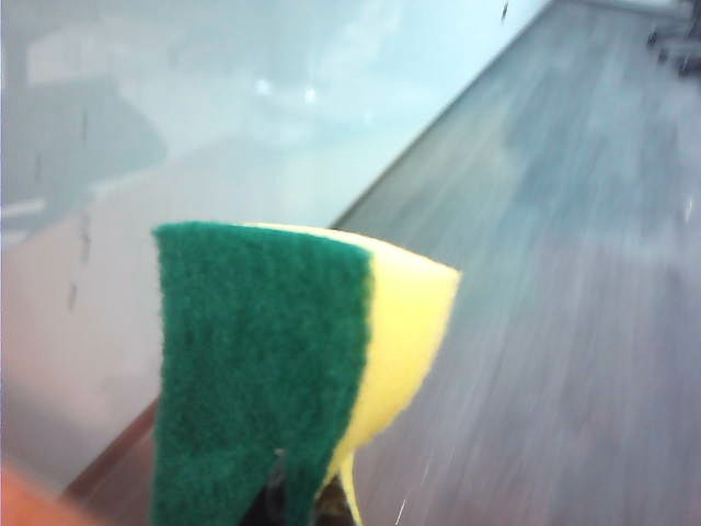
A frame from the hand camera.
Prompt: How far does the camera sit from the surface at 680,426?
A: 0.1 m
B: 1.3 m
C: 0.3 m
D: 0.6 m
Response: B

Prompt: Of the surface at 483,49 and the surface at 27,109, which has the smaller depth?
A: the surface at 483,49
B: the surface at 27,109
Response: B

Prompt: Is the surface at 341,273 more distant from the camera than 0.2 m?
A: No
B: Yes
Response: A

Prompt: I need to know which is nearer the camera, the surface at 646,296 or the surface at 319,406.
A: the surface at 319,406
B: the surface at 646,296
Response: A

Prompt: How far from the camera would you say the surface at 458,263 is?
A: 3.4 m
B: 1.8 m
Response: B

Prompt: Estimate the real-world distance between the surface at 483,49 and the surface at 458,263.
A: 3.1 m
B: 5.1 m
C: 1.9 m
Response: C

